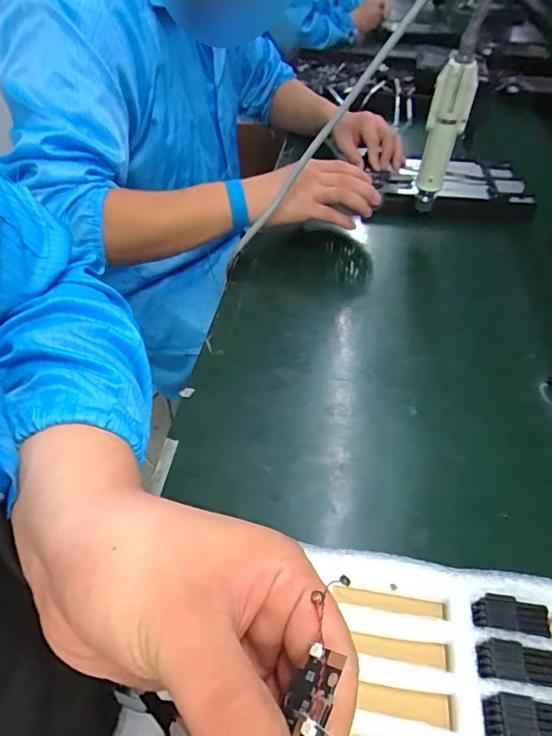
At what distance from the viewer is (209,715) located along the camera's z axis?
12.8 centimetres

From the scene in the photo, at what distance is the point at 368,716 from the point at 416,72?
1.453m

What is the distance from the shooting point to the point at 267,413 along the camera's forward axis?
437mm

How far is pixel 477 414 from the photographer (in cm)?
46.9

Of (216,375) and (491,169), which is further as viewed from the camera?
(491,169)

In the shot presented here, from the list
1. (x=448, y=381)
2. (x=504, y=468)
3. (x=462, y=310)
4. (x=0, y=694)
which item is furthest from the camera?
(x=462, y=310)

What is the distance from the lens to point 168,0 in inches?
23.64

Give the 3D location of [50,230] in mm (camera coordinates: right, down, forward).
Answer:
(-153, -93, 321)

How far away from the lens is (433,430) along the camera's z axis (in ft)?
1.447

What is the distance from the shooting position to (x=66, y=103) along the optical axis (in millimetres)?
500

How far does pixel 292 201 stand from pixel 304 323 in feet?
0.509

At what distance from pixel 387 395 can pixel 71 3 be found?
0.514 meters

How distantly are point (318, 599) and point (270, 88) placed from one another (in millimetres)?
945

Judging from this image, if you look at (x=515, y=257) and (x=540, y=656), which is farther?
(x=515, y=257)

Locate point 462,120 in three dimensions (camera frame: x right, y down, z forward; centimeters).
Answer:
(22.7, -30.2, 57.7)

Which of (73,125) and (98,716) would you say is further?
(73,125)

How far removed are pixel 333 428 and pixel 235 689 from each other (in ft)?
1.005

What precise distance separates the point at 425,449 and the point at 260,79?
2.513ft

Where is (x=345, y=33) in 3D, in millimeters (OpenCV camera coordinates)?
(215, -1040, 1474)

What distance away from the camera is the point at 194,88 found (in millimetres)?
664

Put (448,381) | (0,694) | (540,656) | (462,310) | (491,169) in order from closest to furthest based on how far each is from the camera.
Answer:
1. (0,694)
2. (540,656)
3. (448,381)
4. (462,310)
5. (491,169)

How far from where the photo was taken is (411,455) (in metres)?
0.416

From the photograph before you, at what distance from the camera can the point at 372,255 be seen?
63.9 cm
